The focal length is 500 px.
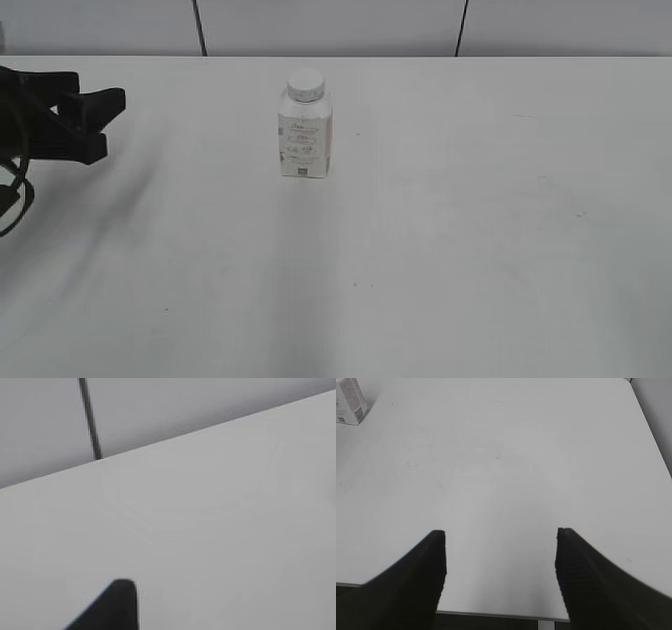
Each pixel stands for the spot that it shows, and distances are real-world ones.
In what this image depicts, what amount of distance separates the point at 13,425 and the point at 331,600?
295 millimetres

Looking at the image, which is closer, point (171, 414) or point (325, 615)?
point (325, 615)

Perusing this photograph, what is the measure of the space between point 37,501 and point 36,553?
0.181 ft

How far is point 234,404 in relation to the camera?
20.30 inches

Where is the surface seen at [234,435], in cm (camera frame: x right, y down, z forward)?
(6.3, -6.6, 46.6)

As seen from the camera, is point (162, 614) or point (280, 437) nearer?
point (162, 614)

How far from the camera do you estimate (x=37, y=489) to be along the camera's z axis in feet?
1.39

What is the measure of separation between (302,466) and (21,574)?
0.787 ft

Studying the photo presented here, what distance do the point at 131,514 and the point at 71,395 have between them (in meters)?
0.13

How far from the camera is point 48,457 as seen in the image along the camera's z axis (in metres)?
0.47

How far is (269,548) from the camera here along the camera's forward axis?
1.181 ft

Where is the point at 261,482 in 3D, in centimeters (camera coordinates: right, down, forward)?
(7.9, -1.8, 41.3)

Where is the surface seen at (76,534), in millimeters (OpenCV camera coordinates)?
(-67, 22, 384)

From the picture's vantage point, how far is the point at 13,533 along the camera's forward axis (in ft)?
1.27

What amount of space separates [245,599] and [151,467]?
15.8 cm

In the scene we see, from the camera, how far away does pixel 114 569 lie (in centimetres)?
35.6

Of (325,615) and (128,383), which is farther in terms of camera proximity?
(128,383)

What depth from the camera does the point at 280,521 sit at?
37.9 centimetres

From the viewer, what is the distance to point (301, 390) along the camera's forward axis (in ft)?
1.78

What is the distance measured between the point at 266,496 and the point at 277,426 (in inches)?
4.11

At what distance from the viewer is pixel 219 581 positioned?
34.2 centimetres
